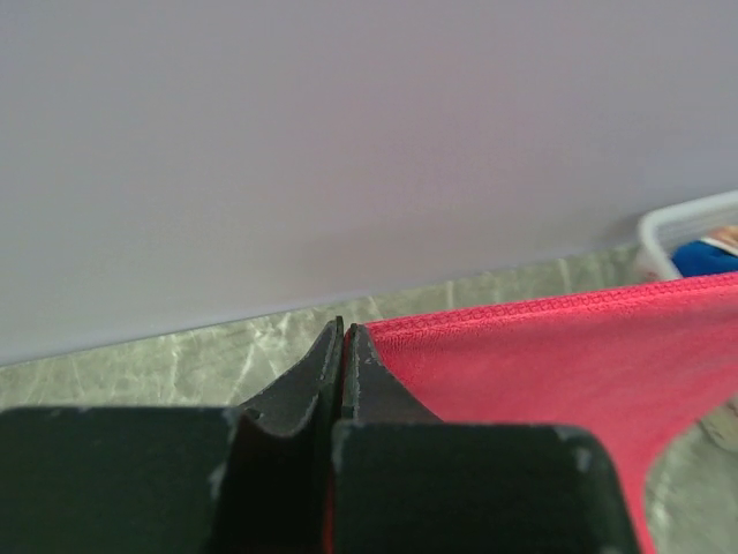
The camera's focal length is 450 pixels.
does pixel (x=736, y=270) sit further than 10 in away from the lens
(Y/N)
Y
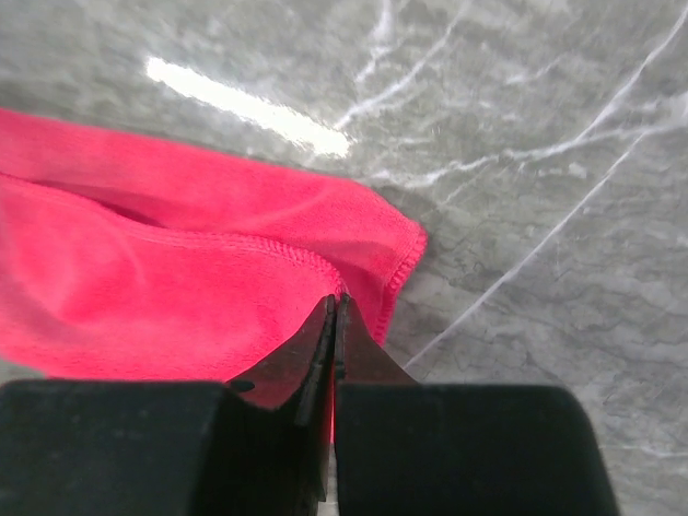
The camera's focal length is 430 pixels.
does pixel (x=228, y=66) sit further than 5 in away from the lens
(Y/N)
Y
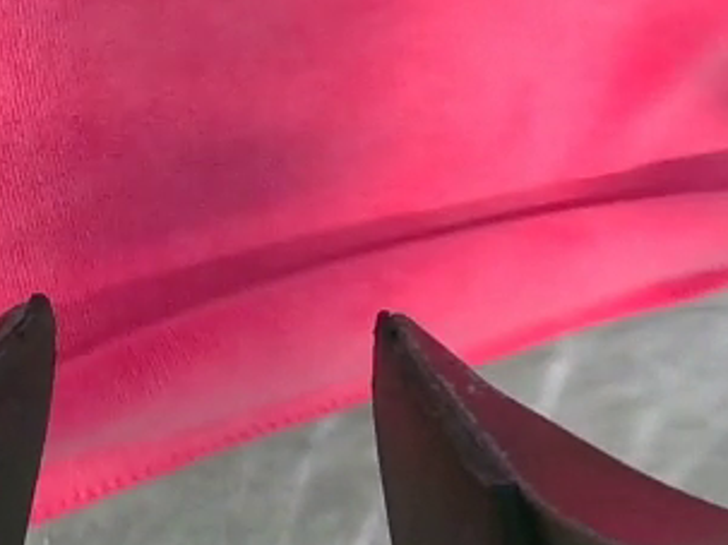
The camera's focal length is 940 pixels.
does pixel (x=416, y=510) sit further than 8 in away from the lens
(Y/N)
N
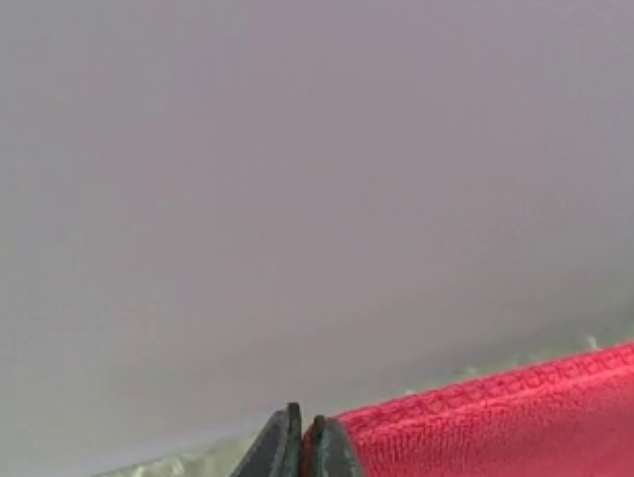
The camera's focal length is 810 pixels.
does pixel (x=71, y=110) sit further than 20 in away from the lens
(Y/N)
N
